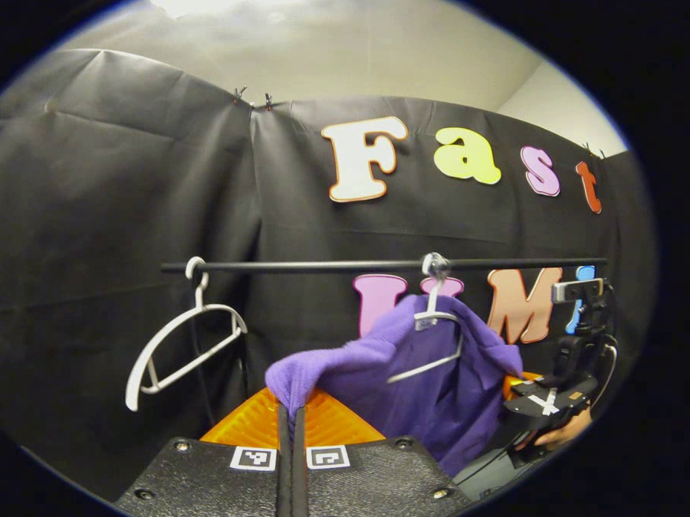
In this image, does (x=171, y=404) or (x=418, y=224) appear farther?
(x=418, y=224)

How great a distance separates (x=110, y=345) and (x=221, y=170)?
1.900 ft

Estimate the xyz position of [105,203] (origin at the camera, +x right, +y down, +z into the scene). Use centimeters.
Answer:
(-41.2, -12.4, 26.7)

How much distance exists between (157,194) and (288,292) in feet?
1.56

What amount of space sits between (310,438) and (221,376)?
2.239 ft

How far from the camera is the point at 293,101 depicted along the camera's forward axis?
79.9 centimetres

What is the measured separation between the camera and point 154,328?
0.34 m

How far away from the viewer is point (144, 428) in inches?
10.20

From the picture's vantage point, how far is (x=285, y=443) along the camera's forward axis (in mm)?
65

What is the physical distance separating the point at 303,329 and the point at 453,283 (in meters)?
0.46

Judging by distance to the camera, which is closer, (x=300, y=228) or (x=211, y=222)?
(x=211, y=222)

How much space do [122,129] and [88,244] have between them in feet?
0.99

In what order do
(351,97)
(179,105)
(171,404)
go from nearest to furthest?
(171,404) < (179,105) < (351,97)

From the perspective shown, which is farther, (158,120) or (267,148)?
(267,148)

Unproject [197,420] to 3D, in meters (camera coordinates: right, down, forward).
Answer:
(-0.369, 0.509, 0.434)

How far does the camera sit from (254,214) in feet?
2.27

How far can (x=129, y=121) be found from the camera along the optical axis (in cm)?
29.6

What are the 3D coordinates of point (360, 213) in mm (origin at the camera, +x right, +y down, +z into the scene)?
(49, -149, 708)

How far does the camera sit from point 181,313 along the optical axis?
407mm

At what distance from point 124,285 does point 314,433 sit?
433 mm

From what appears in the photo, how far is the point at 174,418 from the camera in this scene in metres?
0.36

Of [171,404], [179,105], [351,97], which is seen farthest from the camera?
[351,97]

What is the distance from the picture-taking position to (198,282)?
13.01 inches
